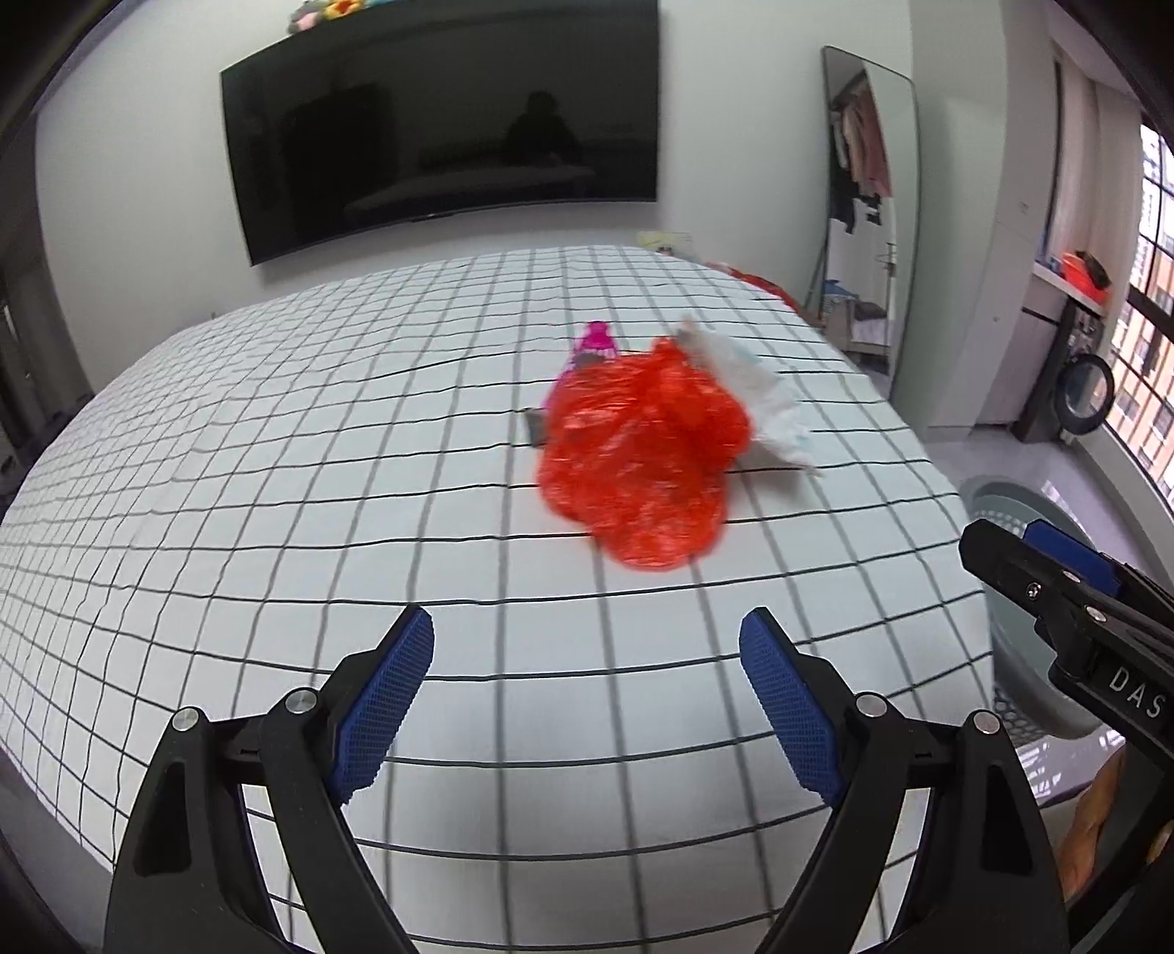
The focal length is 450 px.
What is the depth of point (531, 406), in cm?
32.0
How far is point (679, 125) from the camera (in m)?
1.045
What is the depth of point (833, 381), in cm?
35.1
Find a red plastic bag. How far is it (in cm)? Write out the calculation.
Position in the image: (642, 432)
Edge pixels: (560, 385), (725, 513)
Span in the image = √((725 − 560)² + (513 − 385)²) = 209 px
Real span ≈ 10.7 cm
Distance = focal length × real span ÷ span in the image = 450 × 10.7 ÷ 209 = 23.0 cm
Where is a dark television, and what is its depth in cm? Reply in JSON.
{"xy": [515, 127], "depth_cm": 99.0}
